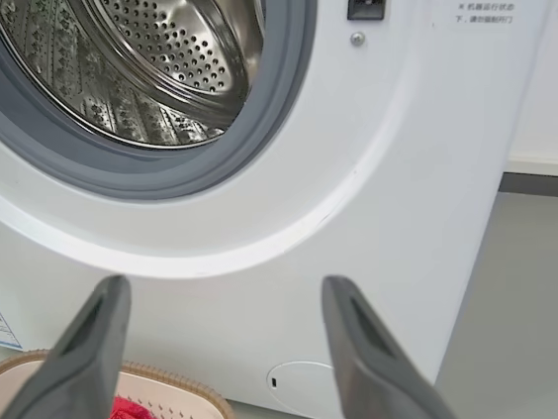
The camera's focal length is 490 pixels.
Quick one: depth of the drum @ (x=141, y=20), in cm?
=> 74.3cm.
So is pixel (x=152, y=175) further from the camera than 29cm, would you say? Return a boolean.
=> True
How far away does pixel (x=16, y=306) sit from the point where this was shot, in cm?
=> 57.9cm.
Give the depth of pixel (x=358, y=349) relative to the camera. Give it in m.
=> 0.090m.
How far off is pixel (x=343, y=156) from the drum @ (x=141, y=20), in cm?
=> 50.4cm.
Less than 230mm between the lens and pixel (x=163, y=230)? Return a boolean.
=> False
